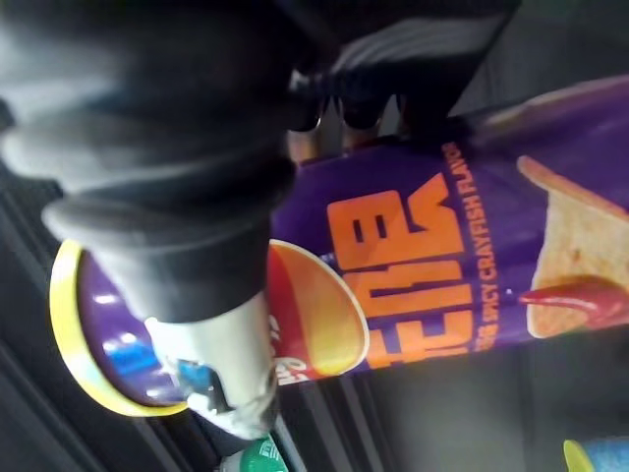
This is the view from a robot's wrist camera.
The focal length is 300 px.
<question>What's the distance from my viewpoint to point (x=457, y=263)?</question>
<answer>About 83 mm</answer>
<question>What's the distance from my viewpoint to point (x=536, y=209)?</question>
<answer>About 81 mm</answer>
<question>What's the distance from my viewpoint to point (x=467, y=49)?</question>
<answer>About 63 mm</answer>
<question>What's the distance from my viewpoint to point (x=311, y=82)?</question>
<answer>About 66 mm</answer>
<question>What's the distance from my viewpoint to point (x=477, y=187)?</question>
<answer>About 83 mm</answer>
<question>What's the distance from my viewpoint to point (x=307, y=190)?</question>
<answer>About 90 mm</answer>
